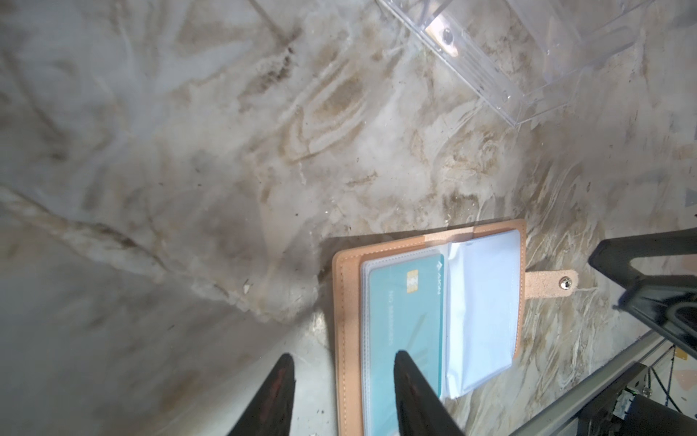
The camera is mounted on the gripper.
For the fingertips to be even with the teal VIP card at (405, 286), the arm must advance 0.04 m.
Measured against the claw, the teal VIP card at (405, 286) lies right.
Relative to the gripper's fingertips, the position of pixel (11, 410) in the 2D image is lower.
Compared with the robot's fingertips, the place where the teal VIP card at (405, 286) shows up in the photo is higher.
